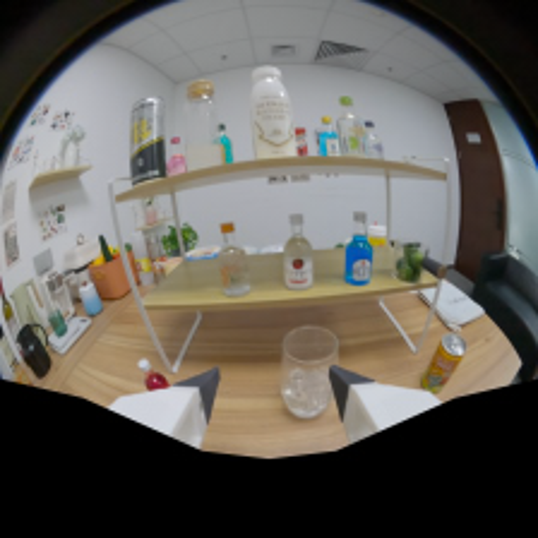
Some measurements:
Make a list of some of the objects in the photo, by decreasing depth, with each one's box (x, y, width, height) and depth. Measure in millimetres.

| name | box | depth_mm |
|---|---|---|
| orange container | [89, 257, 41, 43] | 604 |
| two-tier wooden shelf | [108, 156, 339, 216] | 333 |
| blue glass bottle | [219, 125, 14, 38] | 305 |
| blue glass bottle | [319, 115, 22, 41] | 292 |
| white bottle | [365, 120, 19, 39] | 286 |
| clear liquor bottle | [283, 214, 32, 77] | 267 |
| clear liquor bottle | [219, 223, 31, 72] | 263 |
| blue glass bottle | [343, 211, 29, 75] | 257 |
| clear drinking glass | [281, 327, 58, 91] | 256 |
| small red bottle | [139, 358, 32, 33] | 244 |
| black tall can | [130, 96, 36, 89] | 211 |
| clear liquor bottle | [336, 96, 29, 60] | 200 |
| white bottle | [250, 65, 48, 94] | 187 |

